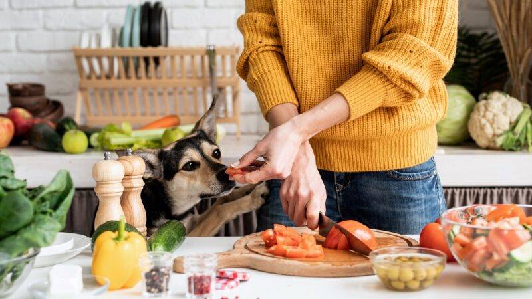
Q1. Find the distance between the glass bowl of green olives at (407, 267) and the camera. Use feet. Just the number.
A1. 5.2

Q2. how long is the glass bowl of green olives at (407, 267) actually, not in the image
Use feet. Just the number.
A2. 0.4

Q3. Which is closest to the camera between the green cabbage and the wooden salt grinder at (133, 191)?
A3. wooden salt grinder

Q4. Which is of larger size, the yellow bell pepper or the green cabbage?
A4. green cabbage

